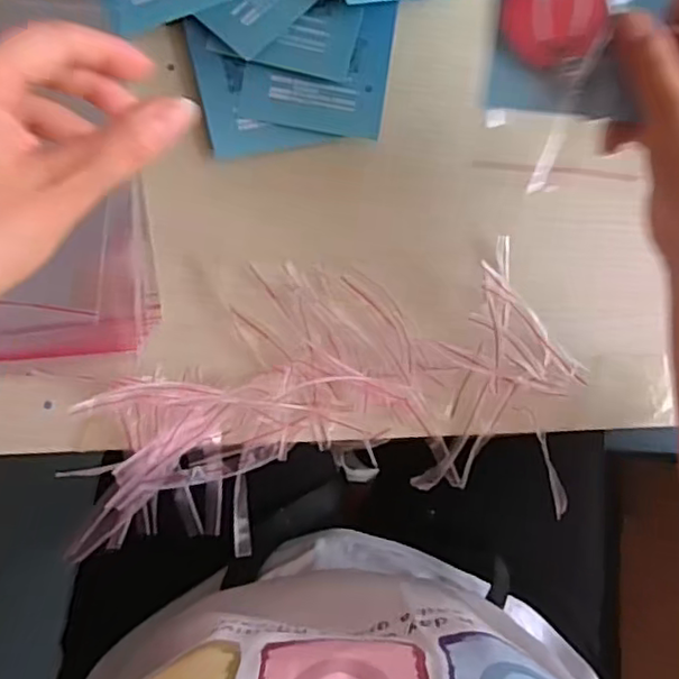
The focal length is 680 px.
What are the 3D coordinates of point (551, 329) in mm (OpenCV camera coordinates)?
(125, -6, 387)

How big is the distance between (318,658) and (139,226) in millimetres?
239

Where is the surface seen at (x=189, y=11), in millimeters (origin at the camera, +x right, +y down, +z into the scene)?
(-81, -181, 382)

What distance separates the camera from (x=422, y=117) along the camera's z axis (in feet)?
1.271

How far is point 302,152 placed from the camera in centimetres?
38.8

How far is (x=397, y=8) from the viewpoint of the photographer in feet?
1.278

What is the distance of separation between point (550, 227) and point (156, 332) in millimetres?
228

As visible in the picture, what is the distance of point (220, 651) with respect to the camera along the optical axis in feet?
0.932

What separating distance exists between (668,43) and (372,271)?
0.618ft

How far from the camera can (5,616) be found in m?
0.515

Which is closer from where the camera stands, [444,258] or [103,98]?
[103,98]

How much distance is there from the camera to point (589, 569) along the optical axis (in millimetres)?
593

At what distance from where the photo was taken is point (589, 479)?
1.999 ft

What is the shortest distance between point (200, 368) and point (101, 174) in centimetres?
13.6

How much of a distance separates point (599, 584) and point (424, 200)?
0.403 metres

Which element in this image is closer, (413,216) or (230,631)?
(230,631)

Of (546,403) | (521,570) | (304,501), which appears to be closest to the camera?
(546,403)

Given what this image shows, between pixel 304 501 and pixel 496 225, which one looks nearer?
pixel 496 225

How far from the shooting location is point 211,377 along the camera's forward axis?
1.229ft

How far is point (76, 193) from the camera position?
0.859 feet

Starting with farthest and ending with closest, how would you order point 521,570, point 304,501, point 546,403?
1. point 521,570
2. point 304,501
3. point 546,403

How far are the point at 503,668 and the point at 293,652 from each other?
82 millimetres

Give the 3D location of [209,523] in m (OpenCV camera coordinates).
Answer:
(-0.066, 0.096, 0.374)
